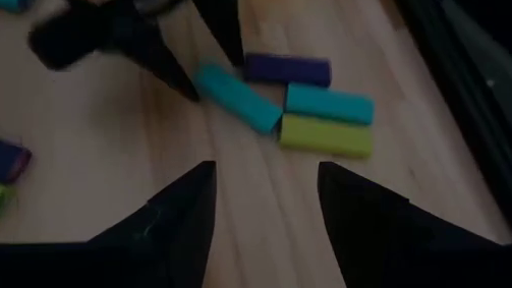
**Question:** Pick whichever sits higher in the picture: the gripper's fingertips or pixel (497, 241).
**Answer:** the gripper's fingertips

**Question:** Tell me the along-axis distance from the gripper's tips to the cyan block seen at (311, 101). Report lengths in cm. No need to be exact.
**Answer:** about 17 cm

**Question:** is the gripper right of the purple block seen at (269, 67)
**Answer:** nope

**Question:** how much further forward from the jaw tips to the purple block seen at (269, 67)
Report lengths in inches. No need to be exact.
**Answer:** about 7 in

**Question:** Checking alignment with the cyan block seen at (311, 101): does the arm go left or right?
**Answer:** right

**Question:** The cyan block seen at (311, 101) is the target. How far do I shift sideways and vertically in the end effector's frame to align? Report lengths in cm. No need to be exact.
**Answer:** 5 cm right and 3 cm down

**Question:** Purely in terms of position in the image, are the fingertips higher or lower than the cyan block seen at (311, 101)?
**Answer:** lower

